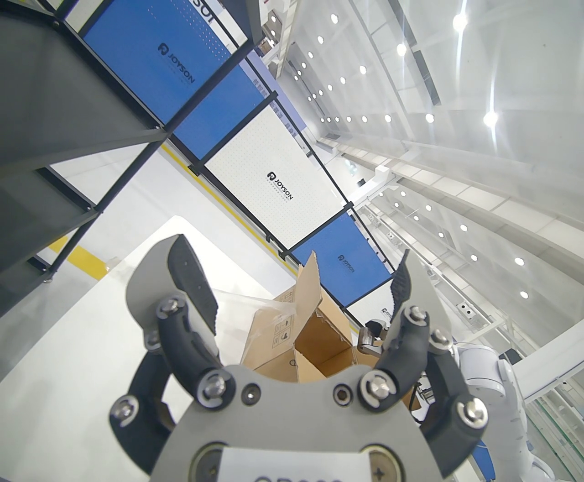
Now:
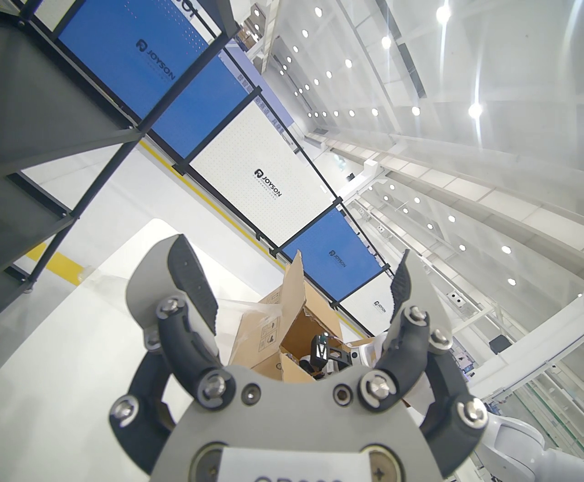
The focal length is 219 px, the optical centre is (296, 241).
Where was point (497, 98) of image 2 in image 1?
[512, 107]
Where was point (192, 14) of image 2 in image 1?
[212, 19]
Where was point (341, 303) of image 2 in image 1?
[348, 308]
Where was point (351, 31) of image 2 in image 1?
[366, 38]
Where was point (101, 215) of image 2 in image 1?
[120, 211]
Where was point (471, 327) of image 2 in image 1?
[480, 339]
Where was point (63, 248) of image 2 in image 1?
[84, 242]
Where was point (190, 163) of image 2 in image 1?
[206, 164]
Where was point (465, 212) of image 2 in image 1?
[478, 221]
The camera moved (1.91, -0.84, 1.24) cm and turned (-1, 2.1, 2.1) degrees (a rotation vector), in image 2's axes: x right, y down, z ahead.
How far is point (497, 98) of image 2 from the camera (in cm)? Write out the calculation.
Match in image 1: (512, 107)
Lens distortion: too large to triangulate
Depth by eye ≈ 382.4 cm
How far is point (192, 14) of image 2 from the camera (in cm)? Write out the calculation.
Match in image 1: (212, 19)
Lens distortion: too large to triangulate
Depth by eye ≈ 180.6 cm
